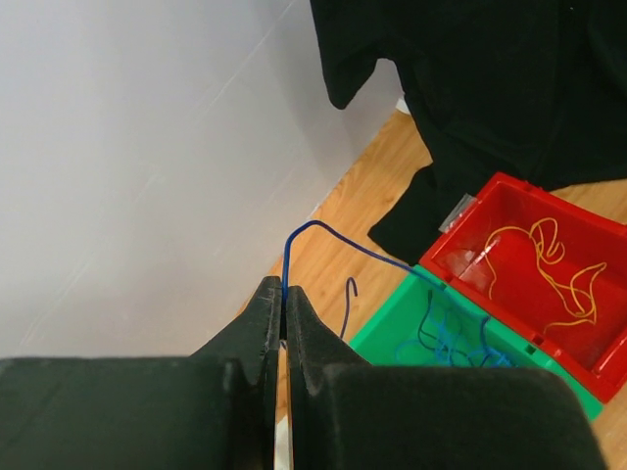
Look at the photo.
I need the actual distance from the spot at pixel (623, 424) to the spot at pixel (549, 224), not the on-screen one.
A. 0.177 m
B. 0.097 m
Answer:
A. 0.177 m
Which is the far one, the spot at pixel (317, 279) or the spot at pixel (549, 224)?
A. the spot at pixel (317, 279)
B. the spot at pixel (549, 224)
Answer:
A. the spot at pixel (317, 279)
I'd like to know the distance between the spot at pixel (442, 47) and the spot at pixel (435, 292).
A. 0.133 m
B. 0.378 m
C. 0.638 m
D. 0.225 m
Answer:
D. 0.225 m
Work out how far the spot at pixel (623, 424) is from the camera's viewpoint.
A. 0.541 m
B. 0.360 m
Answer:
B. 0.360 m
How far into the scene is the spot at pixel (617, 211), counting from the camera?
A. 1.242 m
B. 0.732 m
C. 0.431 m
Answer:
C. 0.431 m
From the camera's point of view, is the spot at pixel (536, 85) more than 0.9 m away?
A. No
B. Yes
Answer:
A. No
Depth of the spot at pixel (442, 47) from the viewer?
A. 3.862 m
B. 0.823 m
C. 1.783 m
D. 0.380 m
Answer:
D. 0.380 m
